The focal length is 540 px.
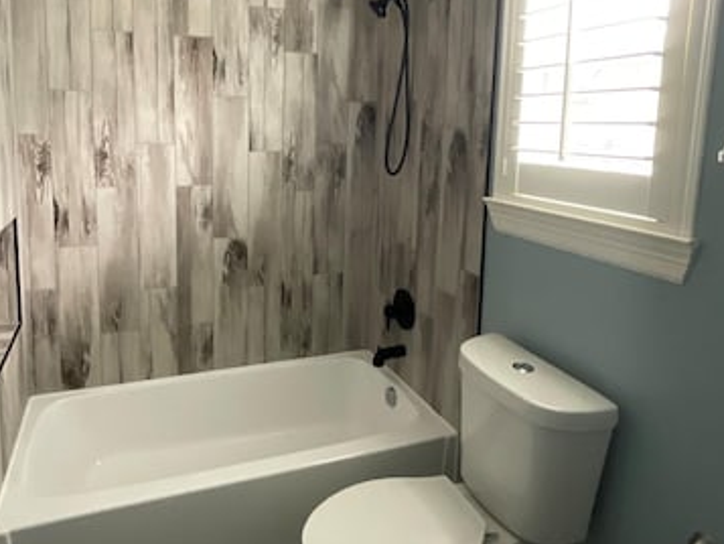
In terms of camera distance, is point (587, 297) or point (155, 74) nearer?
point (587, 297)

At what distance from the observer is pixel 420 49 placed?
76.8 inches

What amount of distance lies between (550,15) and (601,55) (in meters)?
0.21

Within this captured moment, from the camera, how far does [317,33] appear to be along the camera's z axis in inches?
83.0

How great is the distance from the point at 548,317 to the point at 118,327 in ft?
5.21

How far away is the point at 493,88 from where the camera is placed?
1596 mm

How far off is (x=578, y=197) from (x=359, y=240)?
1212mm

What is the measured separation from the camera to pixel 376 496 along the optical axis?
4.94ft

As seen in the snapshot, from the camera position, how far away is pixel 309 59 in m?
2.12

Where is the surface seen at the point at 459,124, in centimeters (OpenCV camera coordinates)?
(32, -50, 177)

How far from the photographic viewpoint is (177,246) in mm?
2143

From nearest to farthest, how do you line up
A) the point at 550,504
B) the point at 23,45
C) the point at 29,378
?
the point at 550,504 < the point at 23,45 < the point at 29,378

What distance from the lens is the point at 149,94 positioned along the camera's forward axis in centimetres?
191

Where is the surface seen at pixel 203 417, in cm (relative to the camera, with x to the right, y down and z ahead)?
(-67, 59, 233)

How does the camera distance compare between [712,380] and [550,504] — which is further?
[550,504]

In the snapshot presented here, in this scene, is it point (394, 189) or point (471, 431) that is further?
point (394, 189)

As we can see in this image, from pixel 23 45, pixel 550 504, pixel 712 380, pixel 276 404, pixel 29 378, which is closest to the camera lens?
pixel 712 380

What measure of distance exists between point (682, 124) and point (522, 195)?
48 cm

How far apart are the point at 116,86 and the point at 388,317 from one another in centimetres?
140

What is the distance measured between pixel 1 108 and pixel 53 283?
0.71m

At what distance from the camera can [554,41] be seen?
1.35 m

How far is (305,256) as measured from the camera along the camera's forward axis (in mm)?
2380

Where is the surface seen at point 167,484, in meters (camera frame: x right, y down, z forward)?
(-0.57, 0.60, 1.64)
